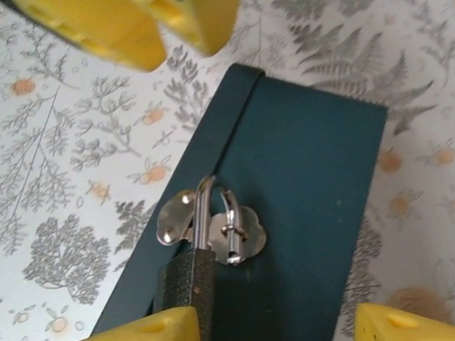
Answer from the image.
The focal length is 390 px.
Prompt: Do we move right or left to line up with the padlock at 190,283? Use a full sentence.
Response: With respect to the fingers, the padlock at 190,283 is located on the left.

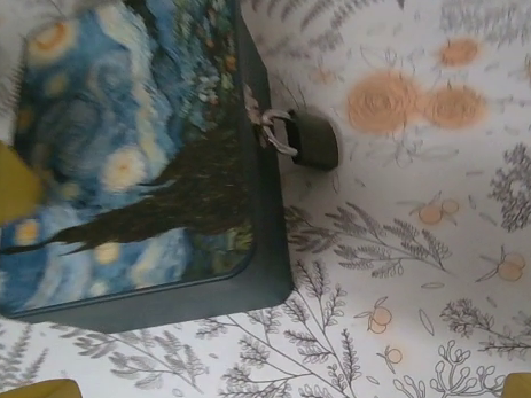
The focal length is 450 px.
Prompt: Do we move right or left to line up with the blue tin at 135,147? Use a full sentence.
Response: With respect to the fingers, the blue tin at 135,147 is located on the left.

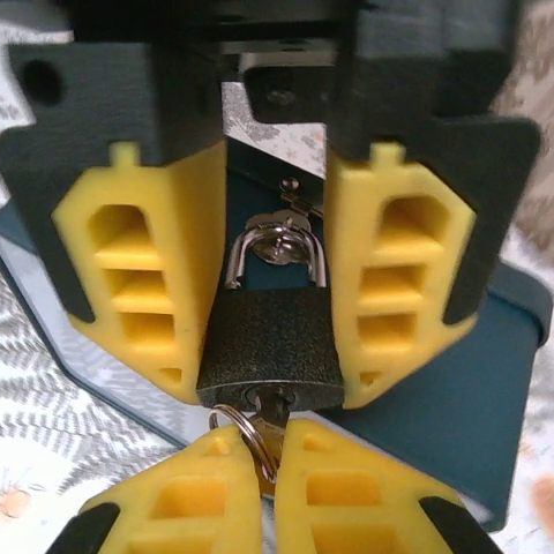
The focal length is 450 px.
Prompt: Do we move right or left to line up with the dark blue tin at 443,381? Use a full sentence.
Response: With respect to the fingers, the dark blue tin at 443,381 is located on the right.

